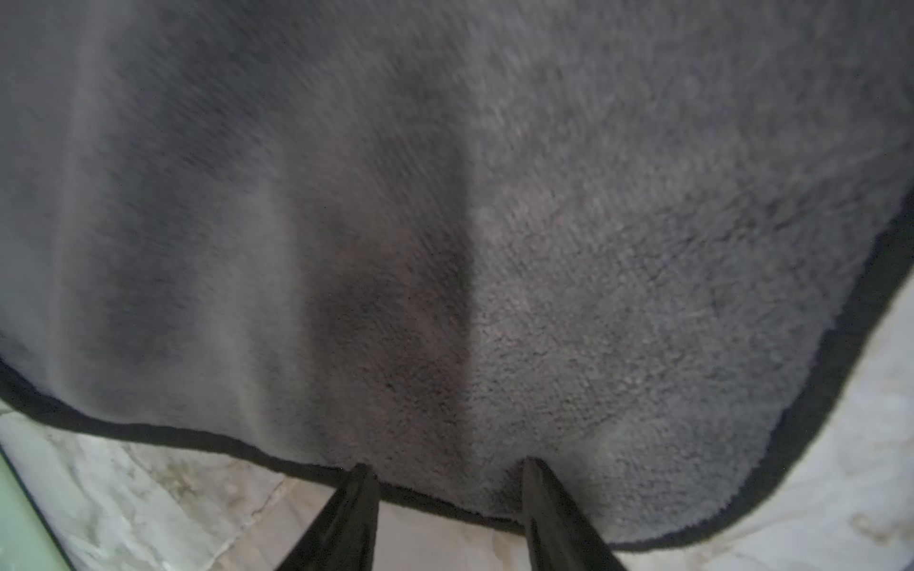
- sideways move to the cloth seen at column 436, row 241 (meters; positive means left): 0.004
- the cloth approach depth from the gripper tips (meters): 0.011
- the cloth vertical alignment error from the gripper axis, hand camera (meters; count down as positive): -0.064
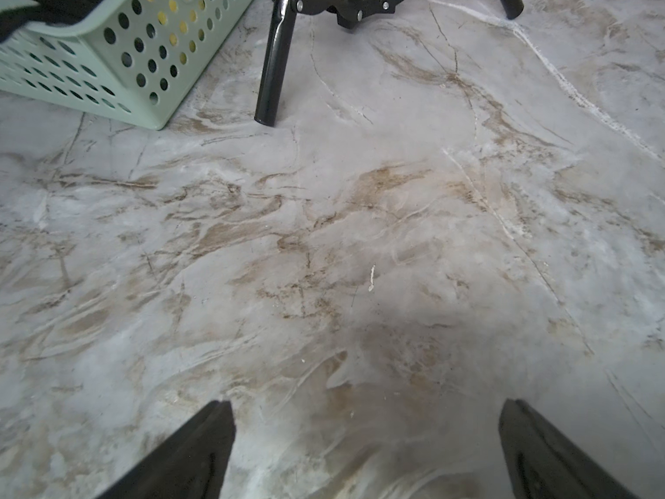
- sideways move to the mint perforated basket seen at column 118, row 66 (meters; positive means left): 0.167
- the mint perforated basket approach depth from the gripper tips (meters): 0.158
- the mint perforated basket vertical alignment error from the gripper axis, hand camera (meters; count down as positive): -0.101
